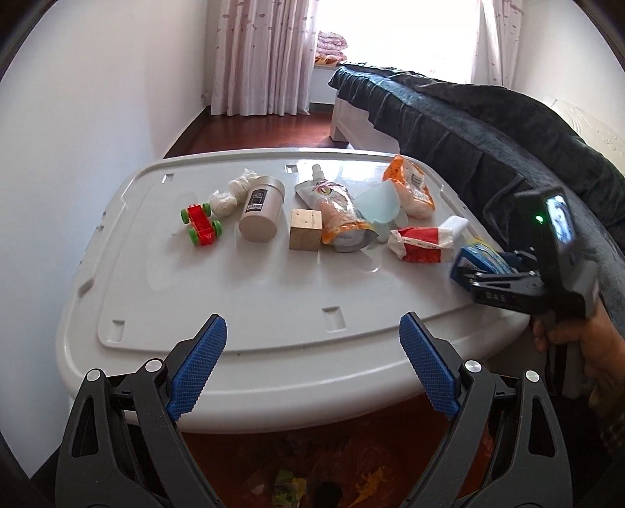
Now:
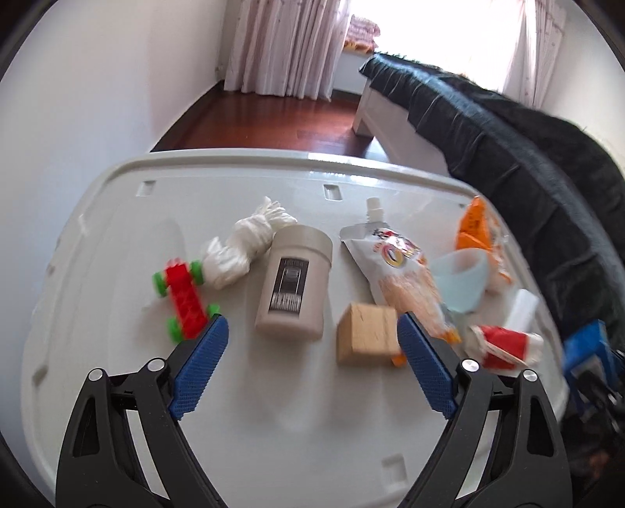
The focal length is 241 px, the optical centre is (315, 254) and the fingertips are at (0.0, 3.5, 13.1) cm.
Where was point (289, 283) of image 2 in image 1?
[256, 199]
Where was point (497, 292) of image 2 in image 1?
[423, 216]
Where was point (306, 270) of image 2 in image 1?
[265, 193]
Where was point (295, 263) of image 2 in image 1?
[260, 191]
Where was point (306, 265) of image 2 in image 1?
[265, 191]
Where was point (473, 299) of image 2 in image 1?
[392, 215]
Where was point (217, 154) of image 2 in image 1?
[215, 154]
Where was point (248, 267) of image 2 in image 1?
[236, 202]
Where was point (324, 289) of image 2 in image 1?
[279, 206]
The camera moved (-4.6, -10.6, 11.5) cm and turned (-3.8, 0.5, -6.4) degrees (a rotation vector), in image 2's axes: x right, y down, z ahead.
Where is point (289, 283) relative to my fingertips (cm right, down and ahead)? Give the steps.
Match in image 1: (256, 199)
Lens distortion: small
With the camera's turn undone = (256, 199) rotated by (3.8, -0.5, 6.4) degrees = (260, 175)
Shift in y = 175 - 283 = -108 px
Pixels from centre = 175 - 254 = -79 px
Depth = (focal length * move down - pixels from centre * move ahead) / shift = (241 * (-10.6) - (-79) * 11.5) / (-108) = (-2554.6 - (-908.5)) / (-108) = -1646.1 / (-108) = 15.2 cm
Right of the camera = (x - centre x) * depth / focal length = (289 - 315) * 15.2 / 241 = -1.6 cm
Down from the camera = (y - centre y) * depth / focal length = (283 - 254) * 15.2 / 241 = 1.8 cm
From the fingertips = (right, down, depth) - fingertips = (-1.6, 1.8, 15.2) - (0.0, 3.5, 13.1) = (-1.6, -1.7, 2.1) cm
Between the fingers? no
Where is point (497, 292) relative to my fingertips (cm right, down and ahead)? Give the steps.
Match in image 1: (423, 216)
Lens distortion: too large to triangulate
Depth by eye: about 22.4 cm
Right of the camera: about 21.7 cm
Down from the camera: about 4.5 cm
From the fingertips = (right, down, depth) - fingertips = (21.7, 4.5, 22.4) - (0.0, 3.5, 13.1) = (21.7, 1.0, 9.3) cm
Between the fingers? no
